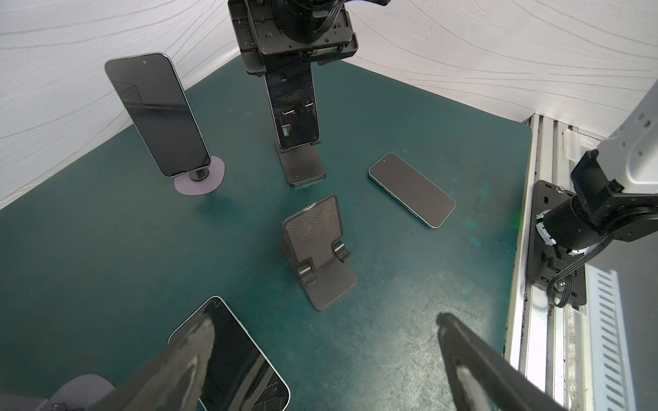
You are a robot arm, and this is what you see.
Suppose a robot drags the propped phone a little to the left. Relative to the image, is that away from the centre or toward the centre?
Away from the centre
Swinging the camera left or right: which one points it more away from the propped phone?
Right
